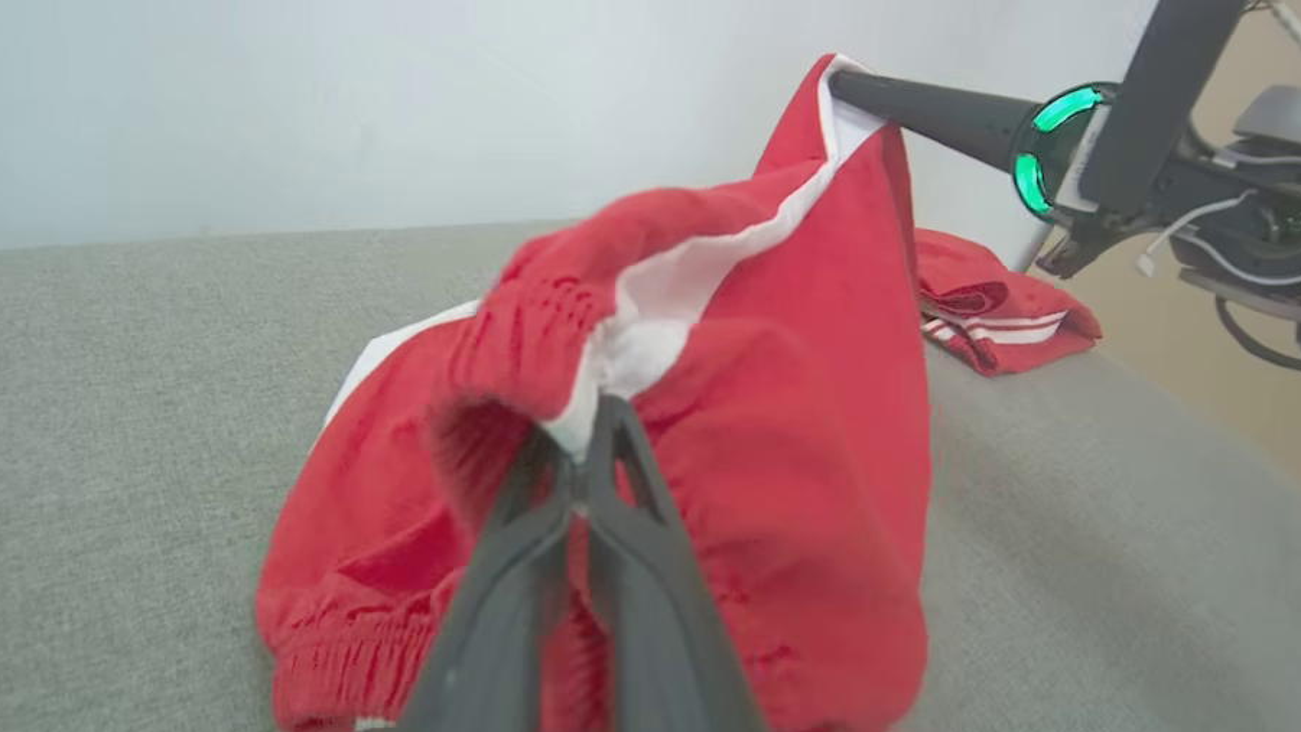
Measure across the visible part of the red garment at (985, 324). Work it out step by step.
Real size ≈ 6.5 cm
Opposite edges: (966, 360), (1014, 273)
Apparent size = √((1014 − 966)² + (360 − 273)²) = 99 px
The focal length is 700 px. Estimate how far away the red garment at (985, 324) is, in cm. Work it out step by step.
Depth = focal length × real size ÷ apparent size = 700 × 6.5 ÷ 99 = 46.0 cm
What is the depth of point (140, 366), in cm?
26.8
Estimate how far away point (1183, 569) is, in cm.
36.5
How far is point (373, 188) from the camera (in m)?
0.58
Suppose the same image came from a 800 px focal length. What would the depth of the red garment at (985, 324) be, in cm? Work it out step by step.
Depth = focal length × real size ÷ apparent size = 800 × 6.5 ÷ 99 = 52.5 cm
